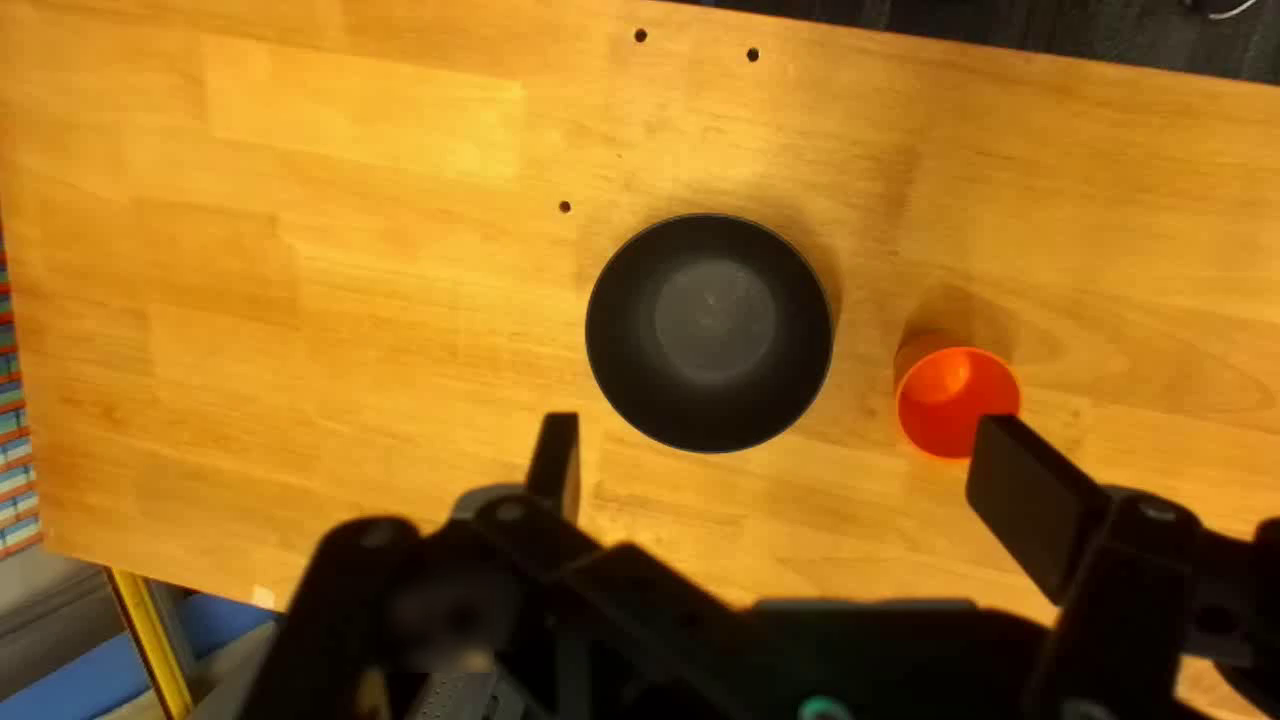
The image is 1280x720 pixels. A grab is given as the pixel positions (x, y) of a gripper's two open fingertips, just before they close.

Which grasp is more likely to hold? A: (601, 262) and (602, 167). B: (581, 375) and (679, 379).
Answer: B

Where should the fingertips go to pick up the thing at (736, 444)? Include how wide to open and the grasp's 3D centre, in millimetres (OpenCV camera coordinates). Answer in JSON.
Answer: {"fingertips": [[697, 180], [707, 287]], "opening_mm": 75, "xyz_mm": [41, -90, 519]}

